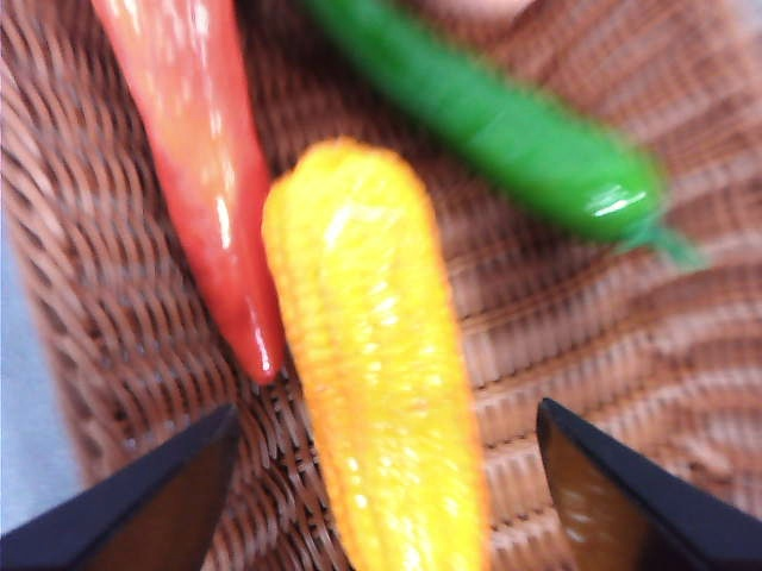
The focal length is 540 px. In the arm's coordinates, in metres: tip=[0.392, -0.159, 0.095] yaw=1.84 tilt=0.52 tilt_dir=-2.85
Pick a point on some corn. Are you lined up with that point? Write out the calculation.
Corn: pixel (375, 369)
Where the gripper would land: (395, 411)
Error right in the picture ≈ -0.005 m
Error up in the picture ≈ 0.011 m
Picture right, in the arm's axes = (cos(yaw), sin(yaw)) = (cos(1.84), sin(1.84)) = (-0.266, 0.964)
Picture up, in the arm's axes = (-sin(yaw), cos(yaw)) = (-0.964, -0.266)
Move = error right * picture right + error up * picture up = -0.005 * (-0.266, 0.964) + 0.011 * (-0.964, -0.266) = (-0.009, -0.008) m
New position = tip + move = (0.392, -0.159) + (-0.009, -0.008) = (0.383, -0.167) m
Distance to move = sqrt((-0.009)^2 + (-0.008)^2) = 0.012 m
Lined up (within 0.02 m)? 0.012 < 0.02, so yes
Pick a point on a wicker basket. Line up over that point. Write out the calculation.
Wicker basket: pixel (572, 356)
Where the gripper would land: (395, 411)
Error right in the picture ≈ 0.060 m
Error up in the picture ≈ 0.016 m
Picture right, in the arm's axes = (cos(yaw), sin(yaw)) = (cos(1.84), sin(1.84)) = (-0.266, 0.964)
Picture up, in the arm's axes = (-sin(yaw), cos(yaw)) = (-0.964, -0.266)
Move = error right * picture right + error up * picture up = 0.060 * (-0.266, 0.964) + 0.016 * (-0.964, -0.266) = (-0.031, 0.054) m
New position = tip + move = (0.392, -0.159) + (-0.031, 0.054) = (0.361, -0.105) m
Distance to move = sqrt((-0.031)^2 + 0.054^2) = 0.062 m
Already lined up (within 0.02 m)? 0.062 >= 0.02, so no
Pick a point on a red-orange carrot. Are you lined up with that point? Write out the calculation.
Red-orange carrot: pixel (201, 155)
Where the gripper would land: (395, 411)
Error right in the picture ≈ -0.055 m
Error up in the picture ≈ 0.073 m
Picture right, in the arm's axes = (cos(yaw), sin(yaw)) = (cos(1.84), sin(1.84)) = (-0.266, 0.964)
Picture up, in the arm's axes = (-sin(yaw), cos(yaw)) = (-0.964, -0.266)
Move = error right * picture right + error up * picture up = -0.055 * (-0.266, 0.964) + 0.073 * (-0.964, -0.266) = (-0.056, -0.072) m
New position = tip + move = (0.392, -0.159) + (-0.056, -0.072) = (0.336, -0.231) m
Distance to move = sqrt((-0.056)^2 + (-0.072)^2) = 0.091 m
Lined up (within 0.02 m)? 0.091 >= 0.02, so no
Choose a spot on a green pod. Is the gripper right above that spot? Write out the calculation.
Green pod: pixel (513, 131)
Where the gripper would land: (395, 411)
Error right in the picture ≈ 0.036 m
Error up in the picture ≈ 0.083 m
Picture right, in the arm's axes = (cos(yaw), sin(yaw)) = (cos(1.84), sin(1.84)) = (-0.266, 0.964)
Picture up, in the arm's axes = (-sin(yaw), cos(yaw)) = (-0.964, -0.266)
Move = error right * picture right + error up * picture up = 0.036 * (-0.266, 0.964) + 0.083 * (-0.964, -0.266) = (-0.090, 0.013) m
New position = tip + move = (0.392, -0.159) + (-0.090, 0.013) = (0.302, -0.146) m
Distance to move = sqrt((-0.090)^2 + 0.013^2) = 0.091 m
Lined up (within 0.02 m)? 0.091 >= 0.02, so no
